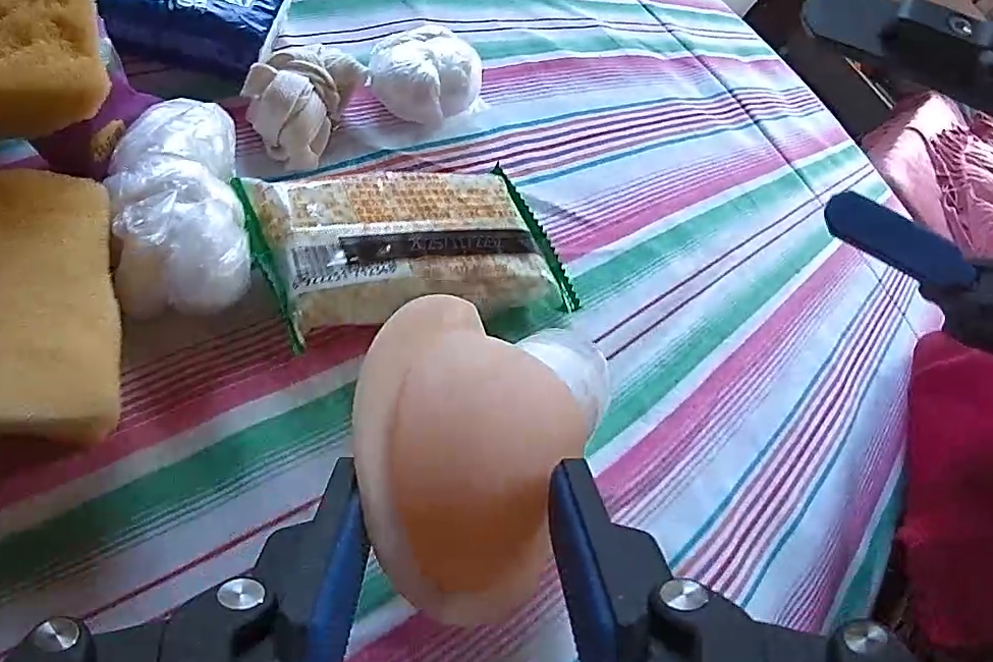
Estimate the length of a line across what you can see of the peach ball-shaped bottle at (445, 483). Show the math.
Actual size: about 5.7 cm
Endpoints: (403, 595), (501, 340)
Apparent size = sqrt((501 - 403)^2 + (595 - 340)^2) = 273 px
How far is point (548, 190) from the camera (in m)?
0.267
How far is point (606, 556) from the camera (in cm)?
8.7
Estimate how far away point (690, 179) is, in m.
0.327
